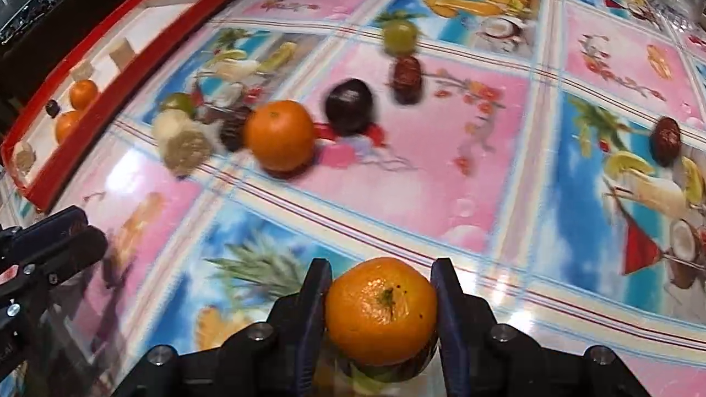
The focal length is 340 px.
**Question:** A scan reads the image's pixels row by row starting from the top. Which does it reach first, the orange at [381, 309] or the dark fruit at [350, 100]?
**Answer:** The dark fruit.

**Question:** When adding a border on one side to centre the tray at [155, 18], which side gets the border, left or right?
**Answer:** Left.

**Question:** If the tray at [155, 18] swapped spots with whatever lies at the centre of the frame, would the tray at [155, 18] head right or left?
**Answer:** Right.

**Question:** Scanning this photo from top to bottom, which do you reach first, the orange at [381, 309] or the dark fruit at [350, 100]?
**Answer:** The dark fruit.

